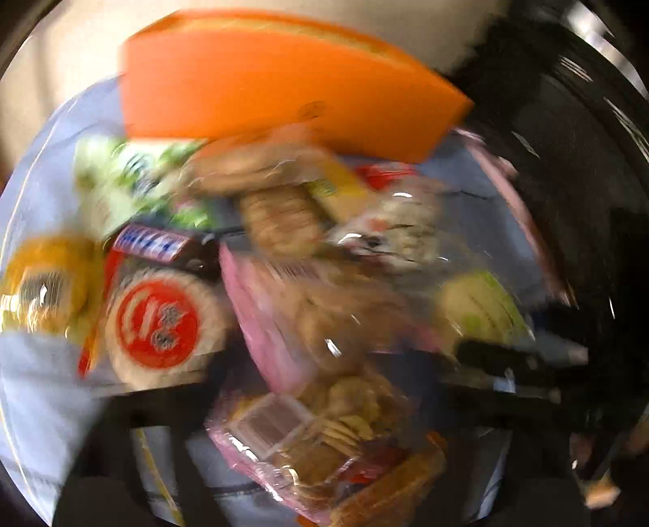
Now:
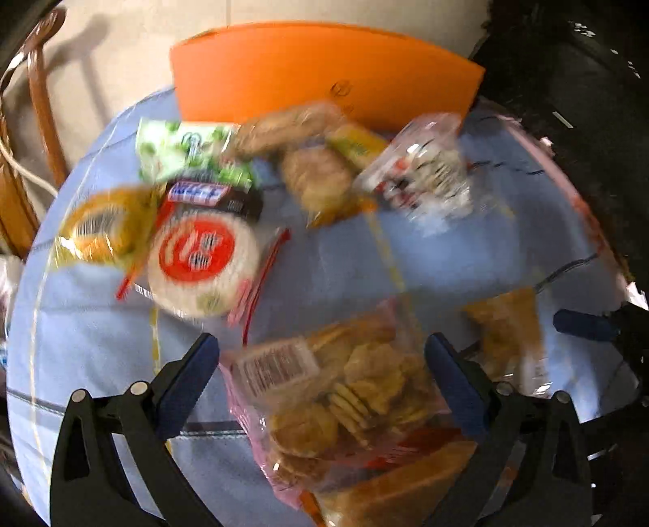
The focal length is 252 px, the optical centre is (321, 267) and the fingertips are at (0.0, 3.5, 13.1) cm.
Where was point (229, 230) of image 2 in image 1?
[191, 301]
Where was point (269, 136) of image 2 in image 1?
[232, 179]
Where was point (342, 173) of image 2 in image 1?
[310, 223]
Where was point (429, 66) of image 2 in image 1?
[409, 90]
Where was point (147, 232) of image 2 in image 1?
[99, 296]
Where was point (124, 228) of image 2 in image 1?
[73, 293]
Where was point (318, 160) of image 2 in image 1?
[284, 206]
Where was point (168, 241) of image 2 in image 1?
[124, 310]
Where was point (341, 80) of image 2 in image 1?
[315, 101]
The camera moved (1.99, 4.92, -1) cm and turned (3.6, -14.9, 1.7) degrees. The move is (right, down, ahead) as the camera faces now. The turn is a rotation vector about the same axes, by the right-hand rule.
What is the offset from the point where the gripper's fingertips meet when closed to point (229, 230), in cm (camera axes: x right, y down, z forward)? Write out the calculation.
Match in image 1: (191, 301)
Lens distortion: large, but it has little effect on this depth
With the camera's turn undone = (191, 301) rotated by (-3.6, 14.9, -1.7) degrees = (266, 316)
Parallax in y = 316 - 230 = 86 px
Pixels from centre = 316 - 267 = 49 px
Depth = (focal length * move down - pixels from centre * move ahead) / parallax = (252 * 4.92 - 49 * (-1)) / 86 = (1239.84 - (-49)) / 86 = 1288.84 / 86 = 15.0 cm
Right of the camera ~ -5.8 cm
Down from the camera ~ -2.3 cm
From the fingertips = (right, down, depth) - fingertips = (-5.8, -2.3, 15.0) - (0.0, 3.5, 13.1) = (-5.8, -5.8, 1.9) cm
If I closed now, would that point be between the fingertips? no
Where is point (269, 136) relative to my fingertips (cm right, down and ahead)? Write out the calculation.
Match in image 1: (232, 179)
Lens distortion: too large to triangulate
Depth ~ 15.4 cm
Right of the camera ~ -3.6 cm
Down from the camera ~ -9.1 cm
From the fingertips = (right, down, depth) - fingertips = (-3.6, -9.1, 15.4) - (0.0, 3.5, 13.1) = (-3.6, -12.6, 2.3) cm
If I closed now, would that point be between the fingertips? no
